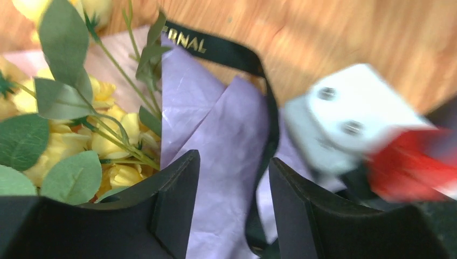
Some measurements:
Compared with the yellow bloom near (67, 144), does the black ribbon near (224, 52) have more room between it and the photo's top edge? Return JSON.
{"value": "no"}
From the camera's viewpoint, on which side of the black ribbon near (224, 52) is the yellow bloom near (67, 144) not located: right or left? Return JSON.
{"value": "right"}
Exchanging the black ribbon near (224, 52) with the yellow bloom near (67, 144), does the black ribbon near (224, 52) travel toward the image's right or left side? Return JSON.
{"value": "left"}
